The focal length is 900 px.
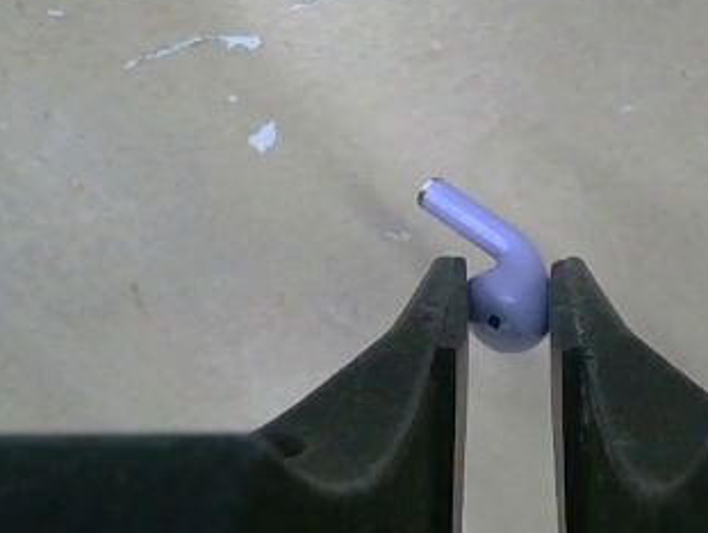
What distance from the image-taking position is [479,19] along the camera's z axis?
7.65 inches

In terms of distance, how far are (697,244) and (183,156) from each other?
118 mm

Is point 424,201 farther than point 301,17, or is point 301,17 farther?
point 301,17

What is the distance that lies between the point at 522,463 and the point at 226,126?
0.337 feet

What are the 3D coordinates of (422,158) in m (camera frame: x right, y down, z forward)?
(0.016, -0.024, 0.202)

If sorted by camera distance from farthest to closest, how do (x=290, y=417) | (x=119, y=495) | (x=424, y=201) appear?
(x=424, y=201)
(x=290, y=417)
(x=119, y=495)

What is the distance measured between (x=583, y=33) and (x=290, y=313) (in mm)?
92

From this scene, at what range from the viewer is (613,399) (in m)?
0.09

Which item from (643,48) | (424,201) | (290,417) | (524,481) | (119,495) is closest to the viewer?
(119,495)

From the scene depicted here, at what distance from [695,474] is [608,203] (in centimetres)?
16.4

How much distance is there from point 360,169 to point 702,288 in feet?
0.27

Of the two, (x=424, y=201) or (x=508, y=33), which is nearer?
(x=424, y=201)

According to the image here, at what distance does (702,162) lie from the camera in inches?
7.57

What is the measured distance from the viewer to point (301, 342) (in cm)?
21.3

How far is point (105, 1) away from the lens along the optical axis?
206 millimetres

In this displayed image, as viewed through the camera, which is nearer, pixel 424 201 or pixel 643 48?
pixel 424 201

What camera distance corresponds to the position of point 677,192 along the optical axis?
0.637 ft

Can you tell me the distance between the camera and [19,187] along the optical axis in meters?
0.22

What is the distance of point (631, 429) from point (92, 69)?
16.6 cm

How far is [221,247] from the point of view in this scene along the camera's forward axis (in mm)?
212

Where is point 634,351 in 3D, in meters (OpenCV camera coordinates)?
(0.032, 0.010, 0.099)

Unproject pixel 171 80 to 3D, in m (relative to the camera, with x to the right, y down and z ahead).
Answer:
(-0.040, -0.042, 0.207)

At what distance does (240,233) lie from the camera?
8.29 inches
